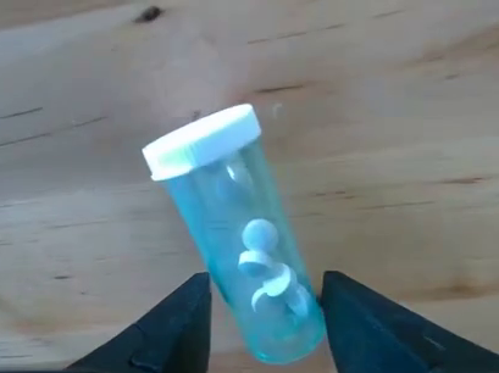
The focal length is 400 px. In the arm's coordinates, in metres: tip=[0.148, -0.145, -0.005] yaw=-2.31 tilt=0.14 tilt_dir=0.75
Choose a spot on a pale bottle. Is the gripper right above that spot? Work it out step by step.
Pale bottle: pixel (240, 238)
Going straight down, the gripper lands at: (274, 287)
Offset right in the image ≈ -0.008 m
Offset up in the image ≈ 0.019 m
Image right, in the arm's axes = (cos(yaw), sin(yaw)) = (cos(-2.31), sin(-2.31)) = (-0.674, -0.739)
Image up, in the arm's axes = (-sin(yaw), cos(yaw)) = (0.739, -0.674)
Move = offset right * image right + offset up * image up = -0.008 * (-0.674, -0.739) + 0.019 * (0.739, -0.674) = (0.019, -0.007) m
New position = tip + move = (0.148, -0.145) + (0.019, -0.007) = (0.167, -0.152) m
Length of the move = sqrt(0.019^2 + (-0.007)^2) = 0.02025 m
Lined up (within 0.02 m)? 0.02025 >= 0.02, so no
